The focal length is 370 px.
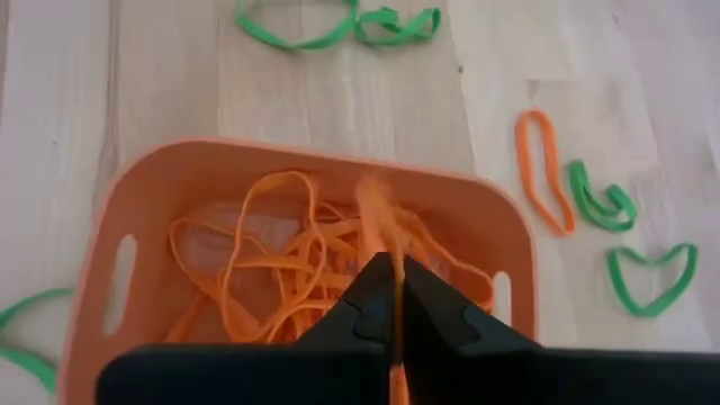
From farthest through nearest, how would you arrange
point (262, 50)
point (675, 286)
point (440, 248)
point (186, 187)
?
1. point (675, 286)
2. point (262, 50)
3. point (440, 248)
4. point (186, 187)

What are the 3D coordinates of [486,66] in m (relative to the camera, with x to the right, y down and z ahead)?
(0.079, -0.087, 0.229)

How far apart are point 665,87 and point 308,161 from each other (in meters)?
0.276

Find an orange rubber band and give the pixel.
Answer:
(380, 230)

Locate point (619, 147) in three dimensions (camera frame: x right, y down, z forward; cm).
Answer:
(17.0, -3.7, 23.9)

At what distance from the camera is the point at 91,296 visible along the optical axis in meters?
0.111

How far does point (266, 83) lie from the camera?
0.196m

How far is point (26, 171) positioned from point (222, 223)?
90 millimetres

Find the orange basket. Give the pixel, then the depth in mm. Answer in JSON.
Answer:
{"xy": [107, 235], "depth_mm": 116}

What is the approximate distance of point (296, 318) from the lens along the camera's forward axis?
0.147m

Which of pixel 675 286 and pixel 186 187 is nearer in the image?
pixel 186 187

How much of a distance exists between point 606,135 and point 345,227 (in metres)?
0.195

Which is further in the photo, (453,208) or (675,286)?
(675,286)

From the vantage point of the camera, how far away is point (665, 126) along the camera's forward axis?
0.825 ft

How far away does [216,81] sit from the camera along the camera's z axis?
190 millimetres

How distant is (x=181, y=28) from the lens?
19.2 cm

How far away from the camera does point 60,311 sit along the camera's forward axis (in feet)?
0.508

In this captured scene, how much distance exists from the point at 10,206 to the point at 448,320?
0.639ft

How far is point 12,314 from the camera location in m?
0.151
